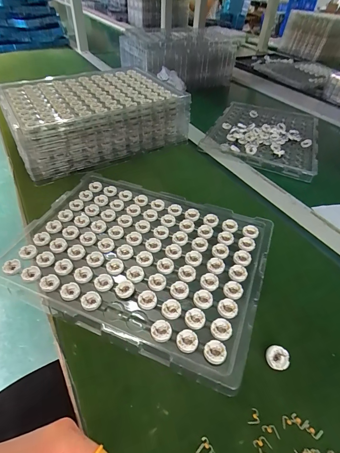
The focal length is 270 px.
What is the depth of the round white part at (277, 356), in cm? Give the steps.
Opposite edges: (277, 345), (277, 371)
True size ≈ 2.8 cm
Apparent size = 371 − 345 = 26 px
Depth = focal length × true size ÷ apparent size = 270 × 2.8 ÷ 26 = 29.1 cm
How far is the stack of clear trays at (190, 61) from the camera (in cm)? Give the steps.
Opposite edges: (120, 59), (235, 57)
True size ≈ 42.5 cm
Apparent size = √((235 − 120)² + (59 − 57)²) = 115 px
Depth = focal length × true size ÷ apparent size = 270 × 42.5 ÷ 115 = 99.8 cm
